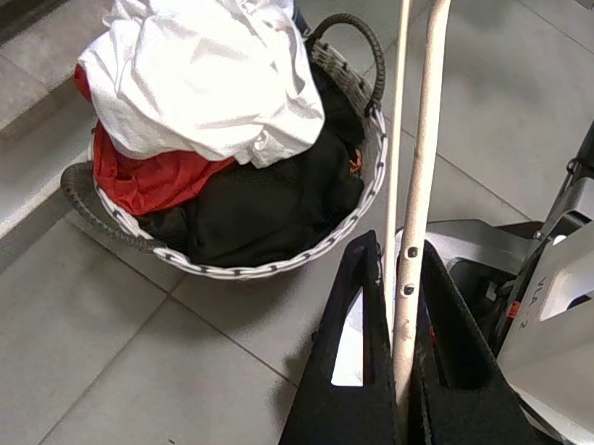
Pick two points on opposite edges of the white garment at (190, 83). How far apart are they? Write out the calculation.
True size ≈ 24.2 cm
Edges: (89, 83), (314, 83)
Apparent size = 314 - 89 = 225 px
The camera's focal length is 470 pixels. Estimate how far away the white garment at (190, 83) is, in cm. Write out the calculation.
Depth = focal length * true size / apparent size = 470 * 24.2 / 225 = 50.6 cm
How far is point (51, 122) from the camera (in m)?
0.684
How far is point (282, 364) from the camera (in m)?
0.845
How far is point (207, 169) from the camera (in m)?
0.559
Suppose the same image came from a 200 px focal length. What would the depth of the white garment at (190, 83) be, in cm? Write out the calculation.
Depth = focal length * true size / apparent size = 200 * 24.2 / 225 = 21.5 cm
